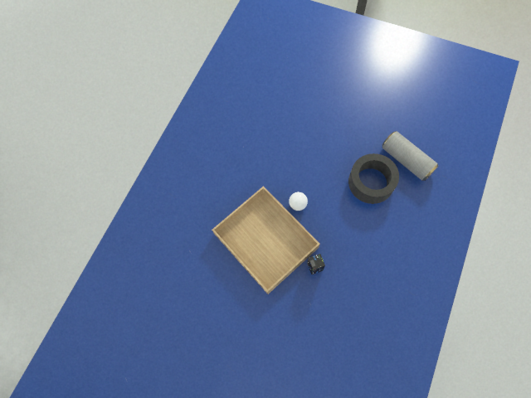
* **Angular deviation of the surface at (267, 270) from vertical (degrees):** 90°
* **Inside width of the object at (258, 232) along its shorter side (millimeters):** 152 mm
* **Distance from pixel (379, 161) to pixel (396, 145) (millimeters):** 59 mm
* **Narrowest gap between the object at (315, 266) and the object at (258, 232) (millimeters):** 9 mm
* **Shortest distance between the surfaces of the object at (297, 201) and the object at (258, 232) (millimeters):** 16 mm
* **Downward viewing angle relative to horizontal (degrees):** 69°
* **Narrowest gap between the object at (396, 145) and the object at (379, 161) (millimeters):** 25 mm
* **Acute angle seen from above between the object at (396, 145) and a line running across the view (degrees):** 46°
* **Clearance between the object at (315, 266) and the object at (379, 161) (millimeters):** 180 mm
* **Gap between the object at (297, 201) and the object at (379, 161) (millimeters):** 112 mm
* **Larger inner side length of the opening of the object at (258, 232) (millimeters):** 184 mm
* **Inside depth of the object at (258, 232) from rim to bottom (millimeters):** 32 mm
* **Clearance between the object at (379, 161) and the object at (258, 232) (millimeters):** 154 mm
